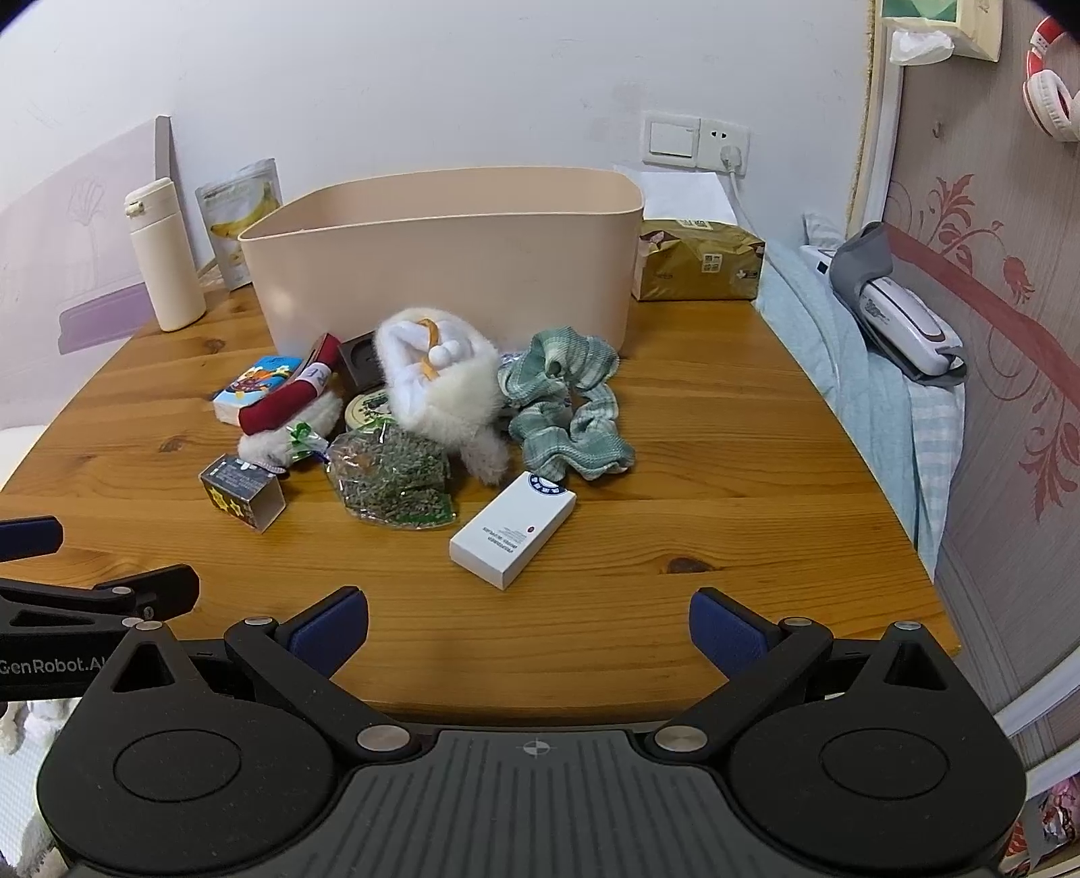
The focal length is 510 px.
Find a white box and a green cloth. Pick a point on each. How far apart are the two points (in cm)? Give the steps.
White box: at (500, 541), depth: about 22.5 cm
Green cloth: at (560, 360), depth: about 25.8 cm
Difference across the image: about 9.4 cm
Depth difference = 25.8 - 22.5 = 3.3 cm
Total distance = sqrt(difference across the image^2 + depth difference^2) = sqrt(9.4^2 + 3.3^2) = 10.0 cm
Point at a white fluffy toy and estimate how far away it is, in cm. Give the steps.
Pixel: (440, 367)
Opposite edges: (389, 401), (500, 392)
Span in pixels = sqrt((500 - 389)^2 + (401 - 392)^2) = 111 px
Real span: about 5.9 cm
Depth = focal length * real span / span in pixels = 510 * 5.9 / 111 = 27.1 cm
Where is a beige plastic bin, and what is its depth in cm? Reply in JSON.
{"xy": [523, 251], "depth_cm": 28.2}
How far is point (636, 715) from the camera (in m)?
0.178
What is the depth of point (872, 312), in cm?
47.8
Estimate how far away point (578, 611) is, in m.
0.215
